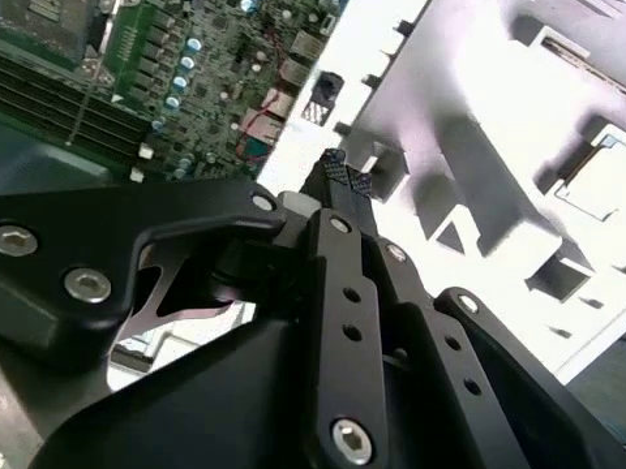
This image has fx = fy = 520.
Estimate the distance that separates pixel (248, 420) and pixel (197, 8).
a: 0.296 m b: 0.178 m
a
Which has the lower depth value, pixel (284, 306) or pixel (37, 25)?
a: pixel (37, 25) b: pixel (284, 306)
b
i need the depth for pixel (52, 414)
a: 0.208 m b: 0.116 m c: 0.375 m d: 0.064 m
d
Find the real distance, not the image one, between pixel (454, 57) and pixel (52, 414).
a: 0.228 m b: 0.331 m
b
